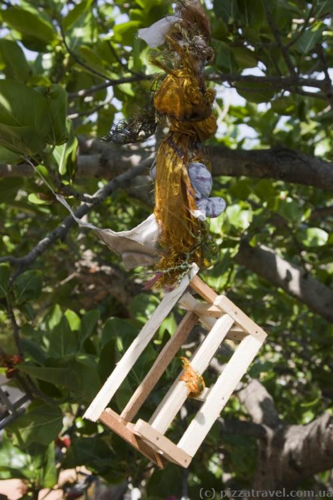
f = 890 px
Looking at the picture, what's the actual width of the twig at (268, 80) in cm? 0.9 cm
how long is the crumpled gold foil at (174, 169) actually, not in the image
Report lengths in cm. 24.7 cm
Quick one: is the wooden crate at (200, 361) under 5 cm wide? nope
